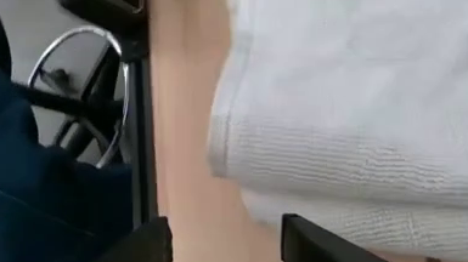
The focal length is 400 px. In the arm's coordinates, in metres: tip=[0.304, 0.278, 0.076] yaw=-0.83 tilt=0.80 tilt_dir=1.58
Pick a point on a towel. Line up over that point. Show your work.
Towel: at (394, 118)
Spot straight below the gripper: (325, 232)
Gap right in the image ≈ 0.031 m
Gap up in the image ≈ 0.045 m
Image right, in the arm's axes = (cos(yaw), sin(yaw)) = (cos(-0.83), sin(-0.83)) = (0.675, -0.738)
Image up, in the arm's axes = (-sin(yaw), cos(yaw)) = (0.738, 0.675)
Move = gap right × image right + gap up × image up = 0.031 × (0.675, -0.738) + 0.045 × (0.738, 0.675) = (0.054, 0.007) m
Target = tip + move = (0.304, 0.278) + (0.054, 0.007) = (0.358, 0.285) m
Distance to move = √(0.054² + 0.007²) = 0.054 m
Lined up to begin with (within 0.02 m)? 0.054 ≥ 0.02, so no
